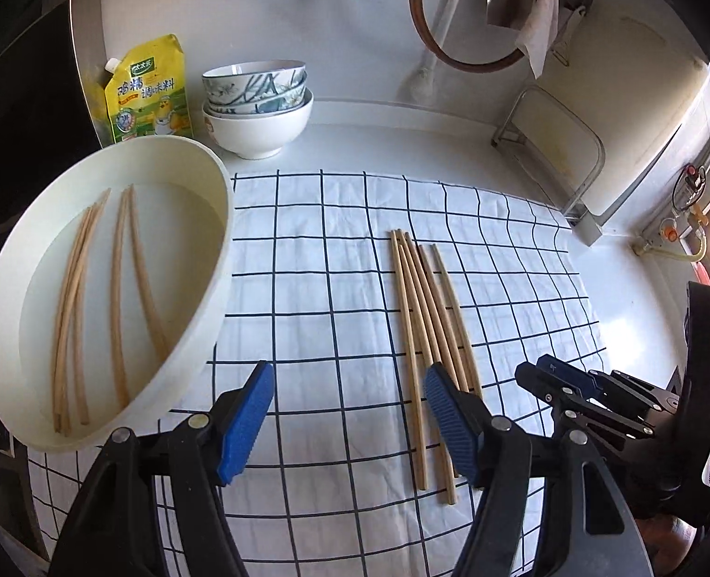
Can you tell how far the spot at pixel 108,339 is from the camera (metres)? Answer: Approx. 0.157m.
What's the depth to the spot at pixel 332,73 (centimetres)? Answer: Approx. 32.8cm.
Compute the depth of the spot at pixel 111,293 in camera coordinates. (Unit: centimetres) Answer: Approx. 17.5cm.
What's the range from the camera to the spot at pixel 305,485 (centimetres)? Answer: Approx. 16.0cm.
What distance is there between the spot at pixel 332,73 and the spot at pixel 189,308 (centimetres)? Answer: Approx. 37.0cm.
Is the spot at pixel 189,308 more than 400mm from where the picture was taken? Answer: No.
